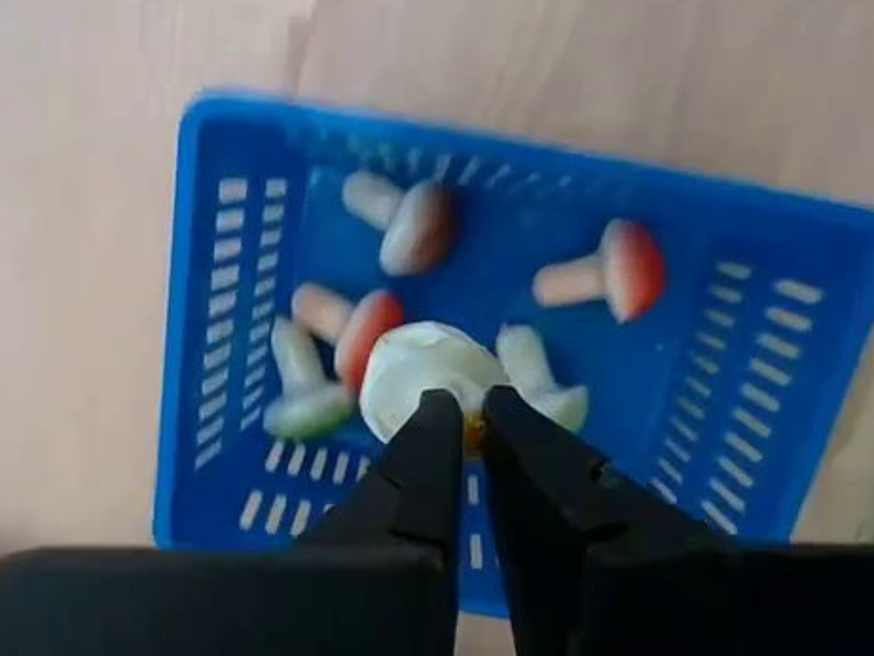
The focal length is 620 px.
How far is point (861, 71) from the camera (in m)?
0.172
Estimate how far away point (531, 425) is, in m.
0.089
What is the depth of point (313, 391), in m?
0.173
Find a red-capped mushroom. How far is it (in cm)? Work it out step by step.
Location: (347, 325)
Edges: (325, 340), (388, 292)
Span in the image = √((388 − 325)² + (340 − 292)²) = 79 px
Real span ≈ 2.4 cm
Depth = focal length × real span / span in the image = 620 × 2.4 / 79 = 18.8 cm
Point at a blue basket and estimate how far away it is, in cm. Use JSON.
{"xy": [717, 380], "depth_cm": 17.4}
